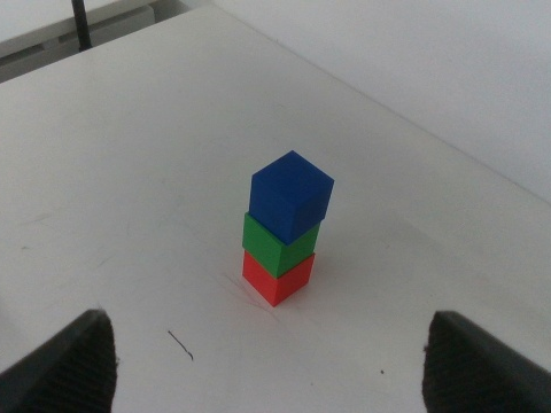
> Find the distance between the small dark scratch at (x=185, y=349) and the camera.
roughly 0.488 metres
> If I wanted my jaws lined up with the small dark scratch at (x=185, y=349), how far would I slide sideways?
left 0.064 metres
> Vertically, in the tool's frame, how far is it from the tool tip's line to the small dark scratch at (x=185, y=349)?
down 0.225 metres
